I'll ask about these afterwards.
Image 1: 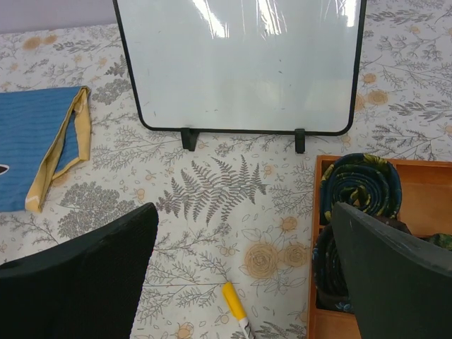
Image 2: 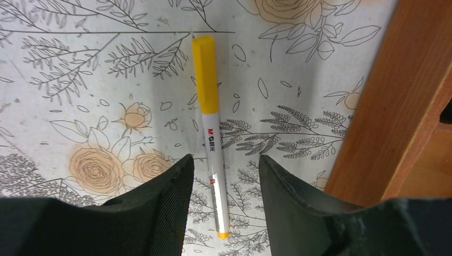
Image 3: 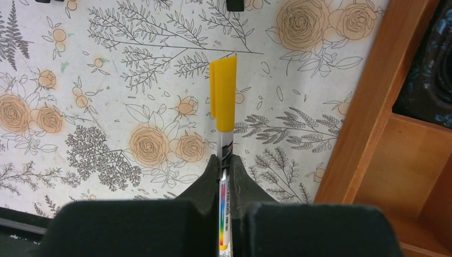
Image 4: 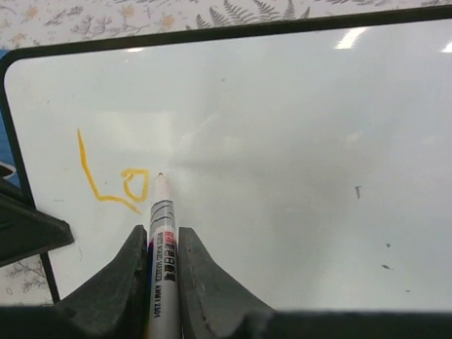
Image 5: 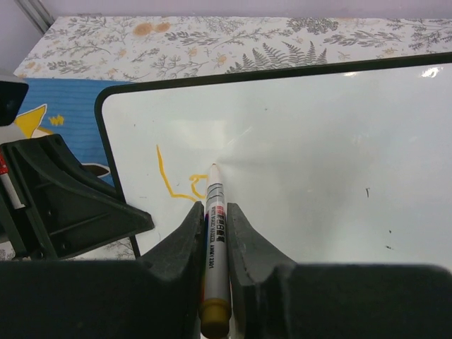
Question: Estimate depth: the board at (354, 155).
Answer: 0.207 m.

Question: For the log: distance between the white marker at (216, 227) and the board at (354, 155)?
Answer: 0.129 m.

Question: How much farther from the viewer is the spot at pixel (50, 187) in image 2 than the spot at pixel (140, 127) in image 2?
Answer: 0.023 m.

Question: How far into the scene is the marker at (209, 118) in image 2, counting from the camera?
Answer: 0.140 m.

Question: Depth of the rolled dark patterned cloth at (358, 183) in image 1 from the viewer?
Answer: 0.341 m.

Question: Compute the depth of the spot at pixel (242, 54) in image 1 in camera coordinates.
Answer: 0.374 m.

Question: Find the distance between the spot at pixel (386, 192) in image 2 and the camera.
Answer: 0.104 m.

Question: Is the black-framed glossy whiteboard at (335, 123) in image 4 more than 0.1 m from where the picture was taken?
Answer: Yep.

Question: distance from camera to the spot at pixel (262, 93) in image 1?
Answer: 0.390 m.

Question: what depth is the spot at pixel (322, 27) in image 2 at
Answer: 0.122 m.

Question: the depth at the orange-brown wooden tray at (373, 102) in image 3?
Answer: 0.153 m.

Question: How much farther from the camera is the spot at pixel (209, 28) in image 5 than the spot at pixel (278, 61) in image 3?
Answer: 0.351 m.

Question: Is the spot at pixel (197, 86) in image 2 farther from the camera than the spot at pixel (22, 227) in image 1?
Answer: Nope.

